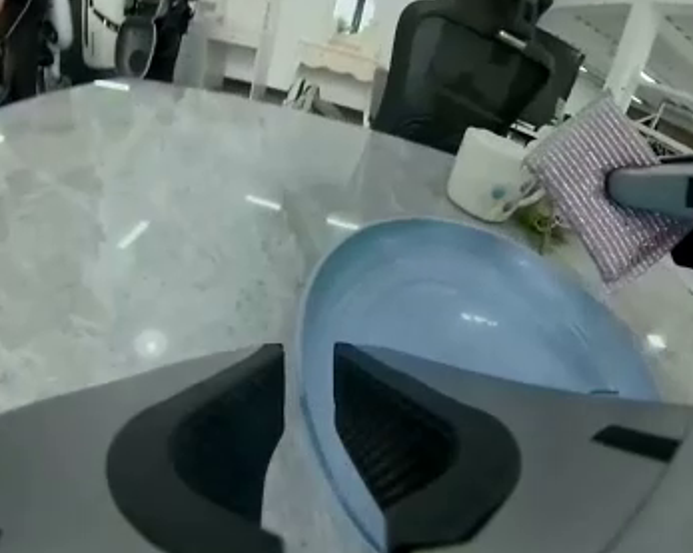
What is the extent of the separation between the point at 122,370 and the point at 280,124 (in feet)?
1.34

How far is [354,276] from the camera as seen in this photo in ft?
0.64

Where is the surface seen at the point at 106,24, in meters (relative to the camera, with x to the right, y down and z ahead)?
(-2.173, -2.181, 1.580)

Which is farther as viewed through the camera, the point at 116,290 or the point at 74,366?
the point at 116,290

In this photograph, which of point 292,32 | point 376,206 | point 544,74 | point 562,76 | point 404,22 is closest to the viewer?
point 376,206

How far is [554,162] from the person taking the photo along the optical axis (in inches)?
7.89

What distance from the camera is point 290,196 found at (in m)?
0.28

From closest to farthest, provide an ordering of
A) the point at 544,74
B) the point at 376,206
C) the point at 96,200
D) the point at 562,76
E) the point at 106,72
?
the point at 96,200 → the point at 376,206 → the point at 544,74 → the point at 562,76 → the point at 106,72

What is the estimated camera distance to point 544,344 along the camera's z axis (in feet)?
0.71

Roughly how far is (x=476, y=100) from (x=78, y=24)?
3.40 meters

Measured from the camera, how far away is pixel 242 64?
2747mm

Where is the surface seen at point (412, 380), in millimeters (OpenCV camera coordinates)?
(18, 29, 86)

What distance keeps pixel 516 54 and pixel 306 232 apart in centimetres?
77.1

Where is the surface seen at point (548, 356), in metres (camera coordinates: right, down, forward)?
(0.147, 0.064, 0.210)

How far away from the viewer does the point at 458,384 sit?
8.1cm

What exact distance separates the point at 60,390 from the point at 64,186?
0.19 meters

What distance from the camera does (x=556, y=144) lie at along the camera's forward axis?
0.20 meters

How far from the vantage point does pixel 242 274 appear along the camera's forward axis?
0.20m

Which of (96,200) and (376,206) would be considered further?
(376,206)

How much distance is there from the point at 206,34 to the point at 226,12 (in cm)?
36.8

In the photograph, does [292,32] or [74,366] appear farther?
[292,32]

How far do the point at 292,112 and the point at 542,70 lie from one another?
706 millimetres

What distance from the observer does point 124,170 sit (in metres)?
0.23
